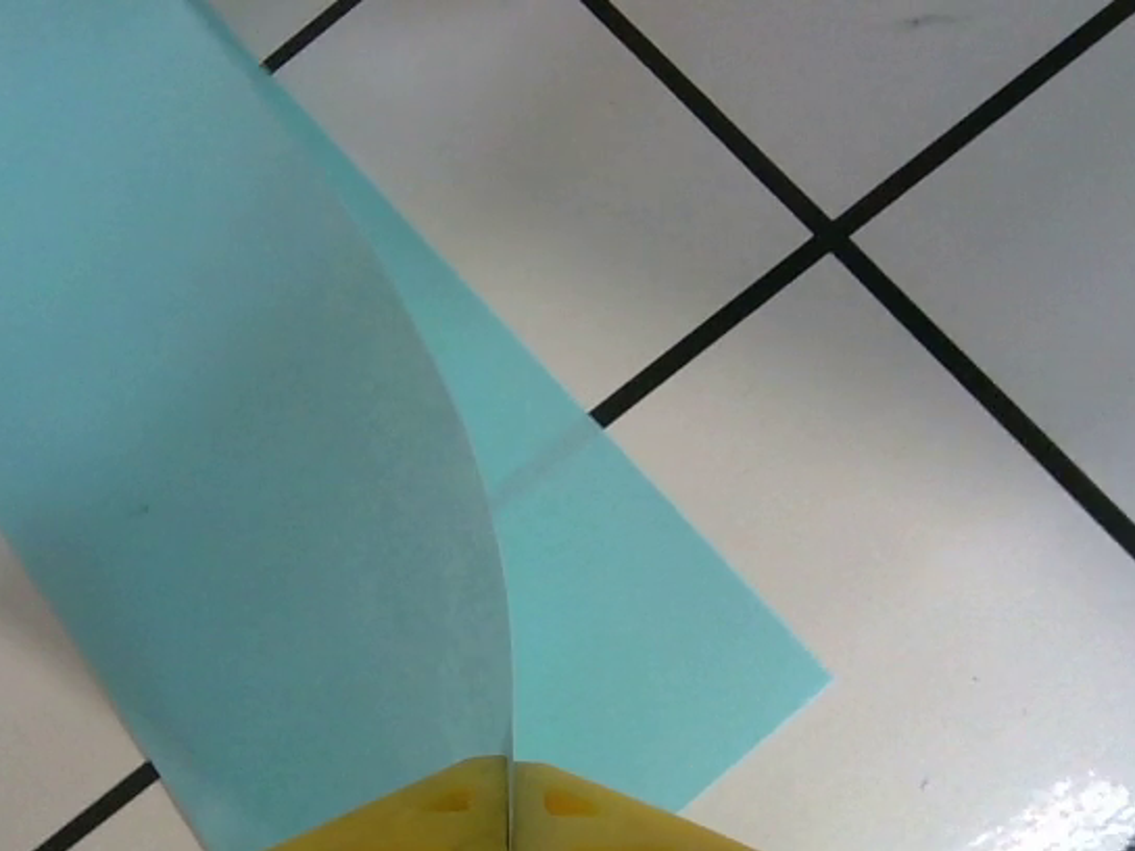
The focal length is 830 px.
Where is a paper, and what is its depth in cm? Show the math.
Pixel: (299, 495)
Edge pixels: (77, 641), (462, 284)
Span in the image = sqrt((462 - 77)**2 + (641 - 284)**2) = 525 px
Real span ~ 9.7 cm
Depth = focal length * real span / span in the image = 830 * 9.7 / 525 = 15.3 cm
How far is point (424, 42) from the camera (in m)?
0.160
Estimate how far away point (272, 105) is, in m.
0.164
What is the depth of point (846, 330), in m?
0.137
